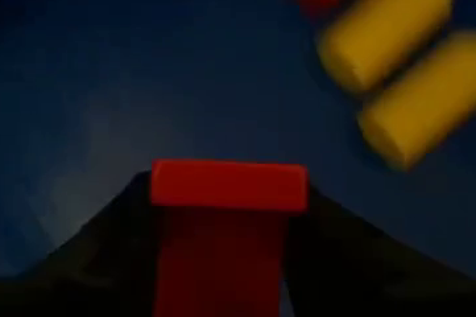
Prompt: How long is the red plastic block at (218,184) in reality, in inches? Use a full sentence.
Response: Taking its longest dimension, the red plastic block at (218,184) measures about 1.1 inches.

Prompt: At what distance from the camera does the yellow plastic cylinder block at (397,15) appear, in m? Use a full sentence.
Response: The yellow plastic cylinder block at (397,15) appears at a camera distance of 0.198 meters.

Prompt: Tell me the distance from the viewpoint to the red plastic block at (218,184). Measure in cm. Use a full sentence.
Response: The distance between the lens and the red plastic block at (218,184) is 7.8 centimeters.

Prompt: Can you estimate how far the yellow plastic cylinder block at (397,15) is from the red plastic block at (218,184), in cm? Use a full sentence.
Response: The segment joining the red plastic block at (218,184) and the yellow plastic cylinder block at (397,15) has a length of 16.4 centimeters.

